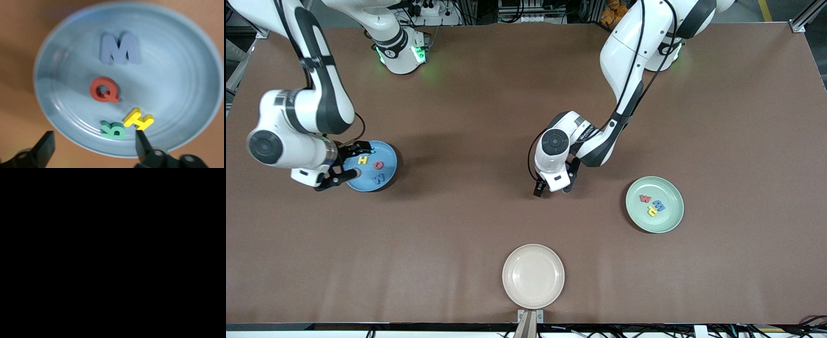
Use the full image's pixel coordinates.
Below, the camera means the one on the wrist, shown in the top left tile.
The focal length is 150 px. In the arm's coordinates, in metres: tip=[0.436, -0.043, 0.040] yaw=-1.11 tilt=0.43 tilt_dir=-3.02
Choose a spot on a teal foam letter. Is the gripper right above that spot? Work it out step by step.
Teal foam letter: pixel (113, 130)
Going straight down, the gripper lands at: (100, 111)
Offset right in the picture ≈ 0.019 m
Offset up in the picture ≈ -0.027 m
Picture right, in the arm's axes = (cos(yaw), sin(yaw)) = (cos(-1.11), sin(-1.11)) = (0.445, -0.896)
Picture up, in the arm's axes = (-sin(yaw), cos(yaw)) = (0.896, 0.445)
Move = offset right × picture right + offset up × picture up = 0.019 × (0.445, -0.896) + (-0.027) × (0.896, 0.445) = (-0.016, -0.029) m
Target = tip + move = (0.436, -0.043) + (-0.016, -0.029) = (0.420, -0.072) m
Distance to move = √((-0.016)² + (-0.029)²) = 0.033 m
Lined up (within 0.02 m)? 0.033 ≥ 0.02, so no
